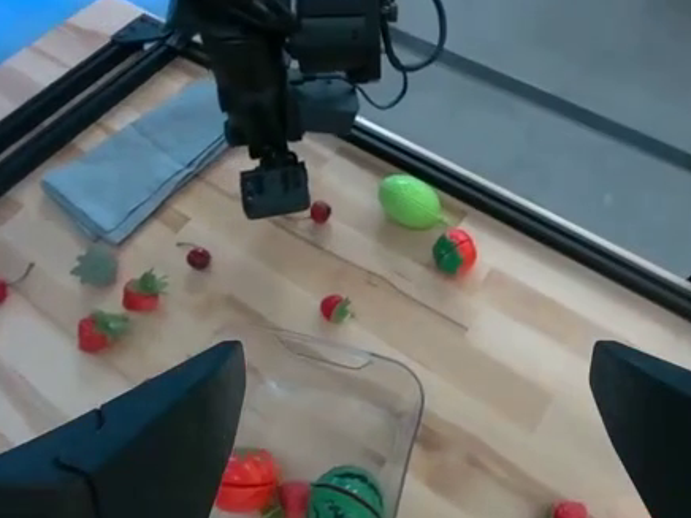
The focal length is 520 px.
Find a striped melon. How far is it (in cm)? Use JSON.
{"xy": [346, 499], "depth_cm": 37.5}
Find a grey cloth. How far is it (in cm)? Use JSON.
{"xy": [110, 187], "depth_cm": 57.2}
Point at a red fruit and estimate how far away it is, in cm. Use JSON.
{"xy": [248, 488], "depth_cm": 38.9}
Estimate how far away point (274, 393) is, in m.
0.47
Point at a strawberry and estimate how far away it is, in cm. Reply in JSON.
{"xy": [145, 287], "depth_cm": 49.3}
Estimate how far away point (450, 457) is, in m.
0.45
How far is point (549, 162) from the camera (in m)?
1.70
